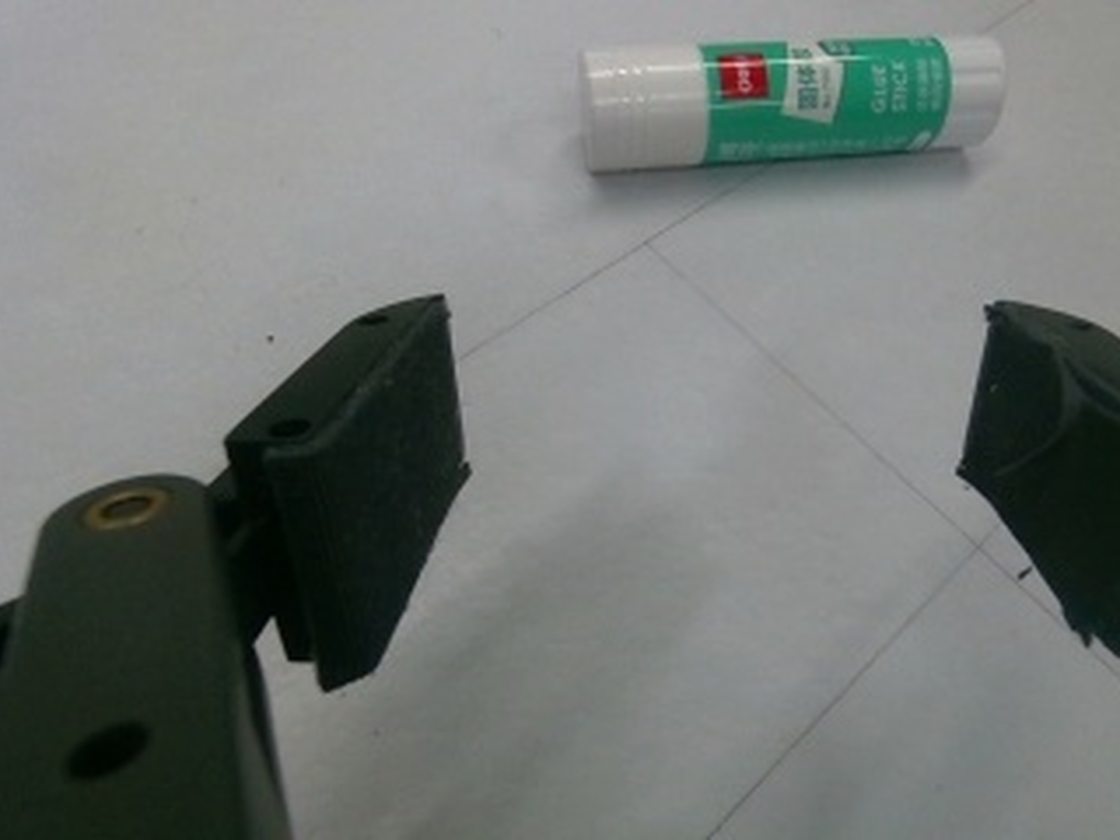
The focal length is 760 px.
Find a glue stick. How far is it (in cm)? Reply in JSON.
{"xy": [754, 99], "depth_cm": 16.4}
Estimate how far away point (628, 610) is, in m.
0.129
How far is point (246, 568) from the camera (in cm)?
7.4
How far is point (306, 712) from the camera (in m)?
0.118
